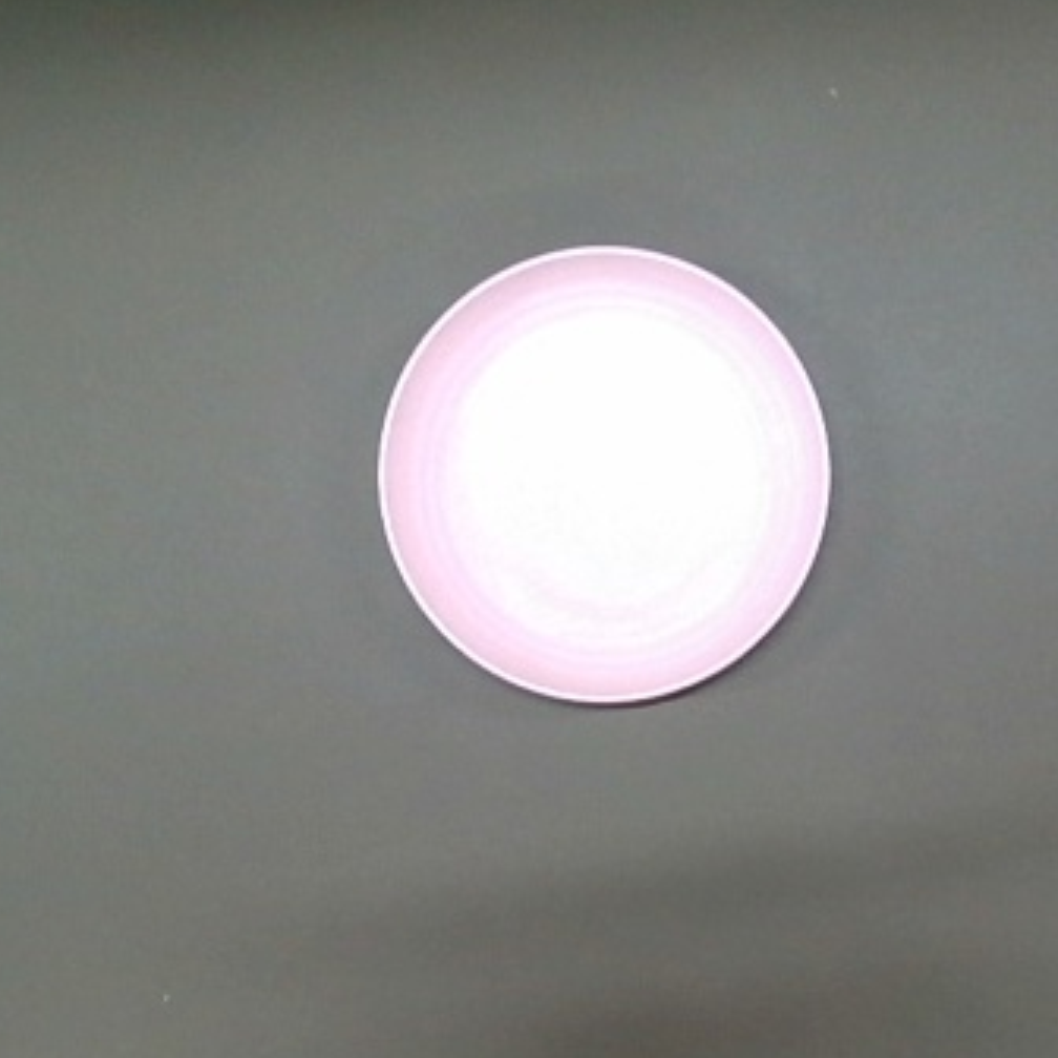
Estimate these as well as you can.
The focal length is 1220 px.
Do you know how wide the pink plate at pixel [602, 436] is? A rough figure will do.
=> About 8 inches.
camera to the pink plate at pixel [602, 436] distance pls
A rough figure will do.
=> About 22 inches.
